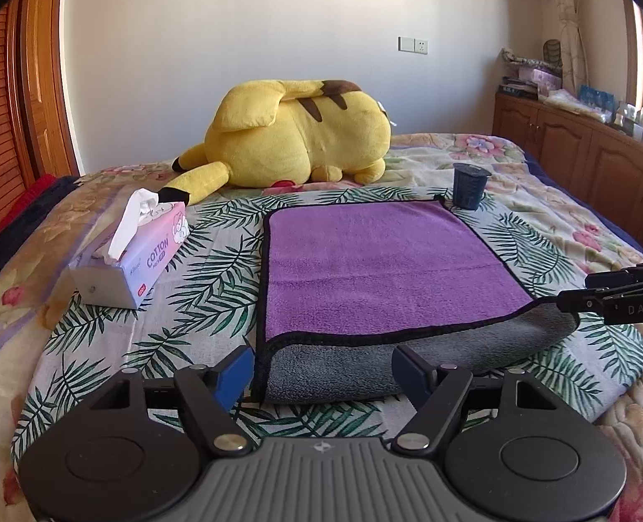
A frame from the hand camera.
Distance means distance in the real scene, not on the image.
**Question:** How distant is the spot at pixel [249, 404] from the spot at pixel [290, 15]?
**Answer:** The spot at pixel [249, 404] lies at a distance from the spot at pixel [290, 15] of about 63.0 in.

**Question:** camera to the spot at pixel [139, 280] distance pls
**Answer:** Relative to the camera, the spot at pixel [139, 280] sits at a depth of 10.7 in.

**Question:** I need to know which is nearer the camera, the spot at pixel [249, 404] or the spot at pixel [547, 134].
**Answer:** From the camera's viewpoint, the closer of the spot at pixel [249, 404] and the spot at pixel [547, 134] is the spot at pixel [249, 404].

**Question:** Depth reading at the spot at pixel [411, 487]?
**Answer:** The estimated depth of the spot at pixel [411, 487] from the camera is 1.7 in.

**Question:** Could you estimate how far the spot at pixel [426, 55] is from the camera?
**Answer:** The estimated depth of the spot at pixel [426, 55] from the camera is 51.9 in.

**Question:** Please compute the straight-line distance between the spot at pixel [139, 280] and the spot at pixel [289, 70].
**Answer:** A straight line from the spot at pixel [139, 280] to the spot at pixel [289, 70] would be 55.4 in long.

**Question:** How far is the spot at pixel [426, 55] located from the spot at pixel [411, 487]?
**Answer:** As the crow flies, the spot at pixel [426, 55] to the spot at pixel [411, 487] is 70.8 in.

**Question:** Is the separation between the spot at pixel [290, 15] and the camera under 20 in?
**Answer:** no

